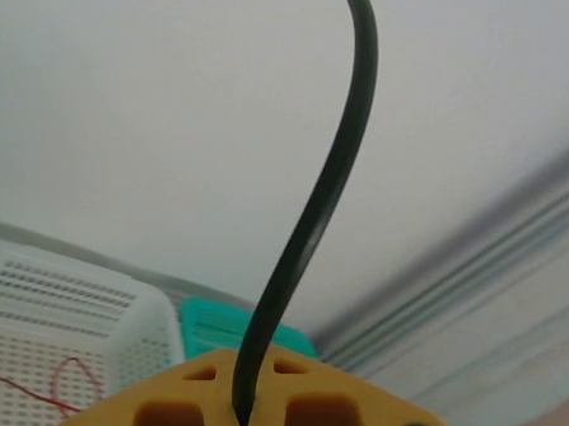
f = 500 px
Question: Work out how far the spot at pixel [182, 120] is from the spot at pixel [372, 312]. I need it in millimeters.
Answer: 599 mm.

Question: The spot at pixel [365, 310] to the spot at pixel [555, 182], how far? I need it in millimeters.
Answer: 406 mm.

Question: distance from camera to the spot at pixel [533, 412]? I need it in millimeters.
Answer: 783 mm.

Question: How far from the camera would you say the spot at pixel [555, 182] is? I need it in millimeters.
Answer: 851 mm.

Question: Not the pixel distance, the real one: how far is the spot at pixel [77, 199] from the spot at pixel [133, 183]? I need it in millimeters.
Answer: 74 mm.

